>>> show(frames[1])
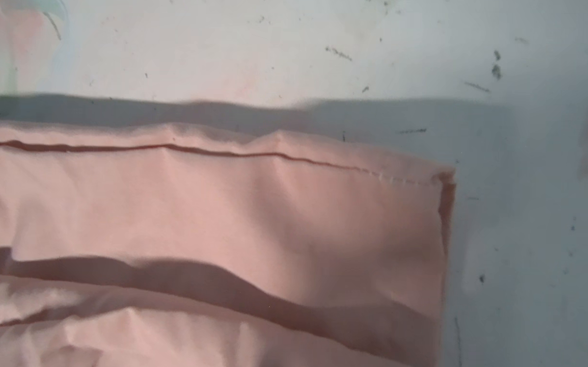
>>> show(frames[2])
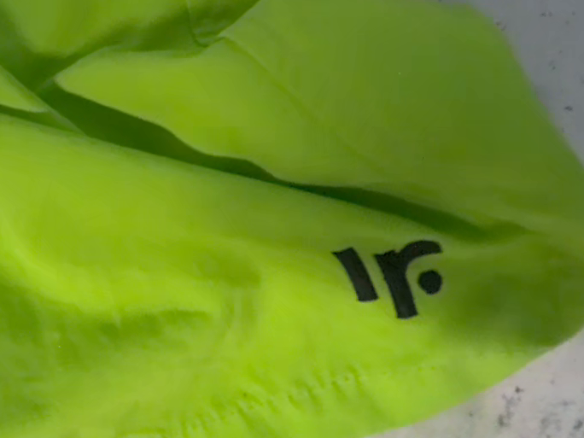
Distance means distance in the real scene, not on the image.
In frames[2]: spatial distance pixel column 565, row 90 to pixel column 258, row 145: 9.3 cm
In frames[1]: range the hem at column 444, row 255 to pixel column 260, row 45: 10.3 cm
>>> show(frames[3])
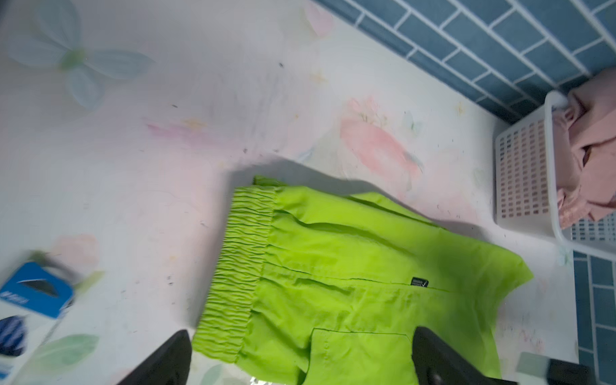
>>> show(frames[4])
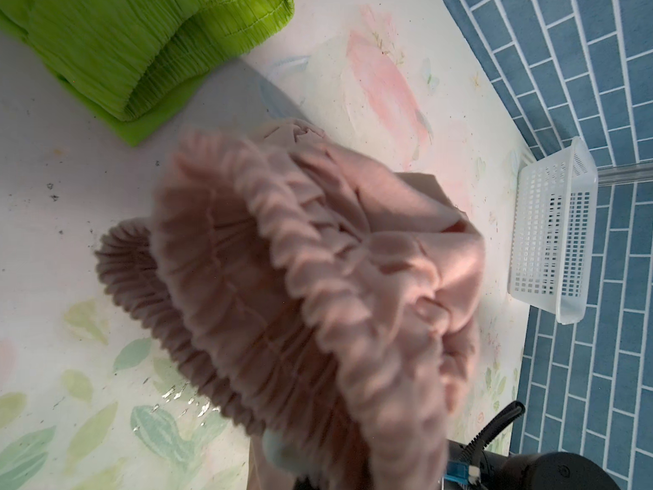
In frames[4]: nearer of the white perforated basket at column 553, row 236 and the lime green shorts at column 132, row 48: The lime green shorts
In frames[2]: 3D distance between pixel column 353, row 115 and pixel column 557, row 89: 6.9 cm
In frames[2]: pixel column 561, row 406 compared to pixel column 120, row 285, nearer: Pixel column 120, row 285
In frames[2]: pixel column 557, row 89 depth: 19.2 cm
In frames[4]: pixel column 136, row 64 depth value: 17.9 cm
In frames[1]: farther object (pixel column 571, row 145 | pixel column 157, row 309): Pixel column 157, row 309
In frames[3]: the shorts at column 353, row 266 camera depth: 29.5 cm
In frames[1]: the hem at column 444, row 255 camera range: 10.5 cm
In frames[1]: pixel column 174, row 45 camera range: 15.0 cm
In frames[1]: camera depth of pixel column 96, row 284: 14.1 cm
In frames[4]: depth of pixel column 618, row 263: 66.5 cm
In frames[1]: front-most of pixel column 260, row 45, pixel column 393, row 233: Pixel column 393, row 233
